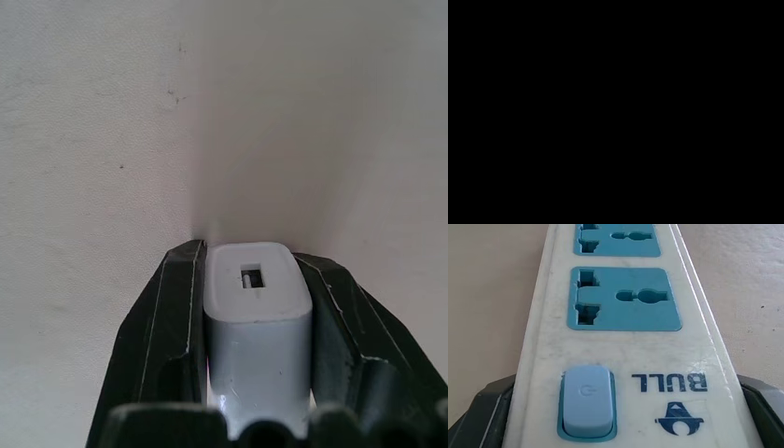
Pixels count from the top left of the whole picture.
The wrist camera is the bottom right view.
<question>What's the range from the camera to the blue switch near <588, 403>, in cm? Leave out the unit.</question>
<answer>7</answer>
